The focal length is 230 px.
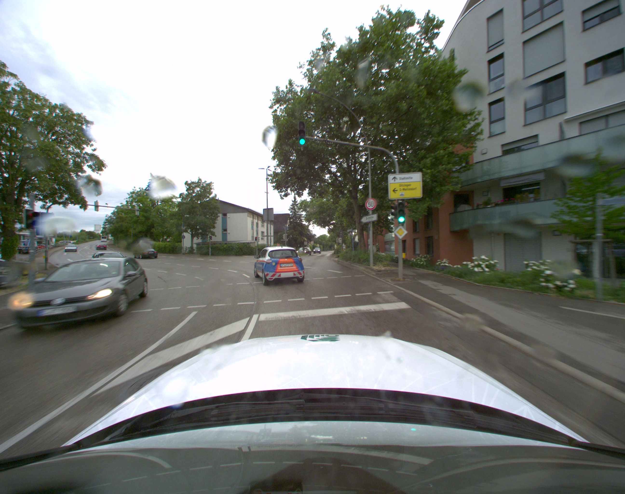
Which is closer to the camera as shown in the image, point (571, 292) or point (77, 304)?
point (77, 304)

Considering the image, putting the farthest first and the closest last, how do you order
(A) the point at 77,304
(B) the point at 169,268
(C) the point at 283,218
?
(C) the point at 283,218
(B) the point at 169,268
(A) the point at 77,304

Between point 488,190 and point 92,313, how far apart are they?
20.4m

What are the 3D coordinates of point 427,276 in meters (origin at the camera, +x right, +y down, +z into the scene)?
(4.61, 1.27, 9.73)

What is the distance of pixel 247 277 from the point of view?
39.4ft

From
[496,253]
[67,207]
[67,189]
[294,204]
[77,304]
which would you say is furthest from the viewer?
[294,204]

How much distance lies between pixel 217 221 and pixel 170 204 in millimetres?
26130

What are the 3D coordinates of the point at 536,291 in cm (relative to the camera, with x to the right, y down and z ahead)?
(654, 133, 695)

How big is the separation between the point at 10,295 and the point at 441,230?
71.1ft

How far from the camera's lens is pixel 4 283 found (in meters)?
9.67

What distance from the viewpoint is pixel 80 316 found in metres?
5.41

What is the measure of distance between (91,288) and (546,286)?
1234 cm

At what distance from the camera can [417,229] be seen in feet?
74.0

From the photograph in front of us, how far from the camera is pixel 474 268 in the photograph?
10071mm

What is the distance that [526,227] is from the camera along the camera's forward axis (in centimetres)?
1436

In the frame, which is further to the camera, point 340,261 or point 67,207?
point 67,207

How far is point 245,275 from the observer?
1262 cm

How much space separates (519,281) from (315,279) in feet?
23.4

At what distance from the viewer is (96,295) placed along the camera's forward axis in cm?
558

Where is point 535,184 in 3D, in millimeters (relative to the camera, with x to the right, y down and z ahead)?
(13462, -3684, 14367)

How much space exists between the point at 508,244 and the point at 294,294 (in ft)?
50.5

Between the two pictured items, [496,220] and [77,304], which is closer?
[77,304]

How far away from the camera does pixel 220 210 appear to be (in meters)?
40.9
